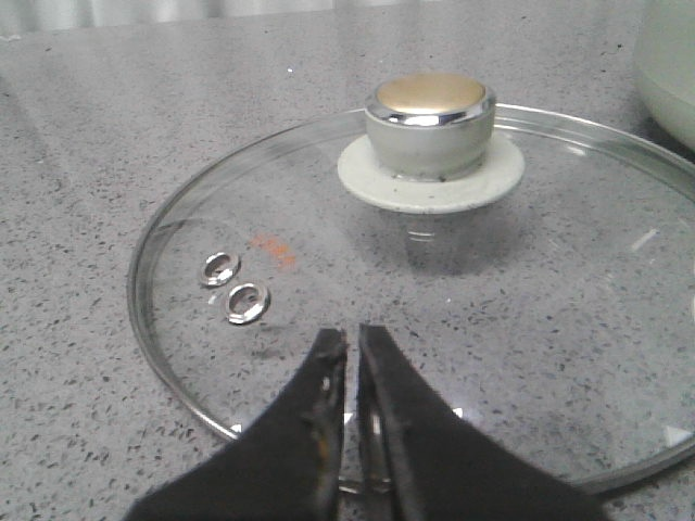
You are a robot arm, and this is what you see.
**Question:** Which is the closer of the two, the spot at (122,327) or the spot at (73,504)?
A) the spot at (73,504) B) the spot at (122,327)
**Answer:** A

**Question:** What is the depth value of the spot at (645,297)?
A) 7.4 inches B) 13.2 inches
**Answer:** A

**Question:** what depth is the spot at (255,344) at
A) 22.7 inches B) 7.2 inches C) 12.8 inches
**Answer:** B

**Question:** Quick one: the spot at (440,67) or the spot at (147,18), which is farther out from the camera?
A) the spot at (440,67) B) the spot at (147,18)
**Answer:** B

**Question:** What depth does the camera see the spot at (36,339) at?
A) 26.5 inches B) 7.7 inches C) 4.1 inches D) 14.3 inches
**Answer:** B

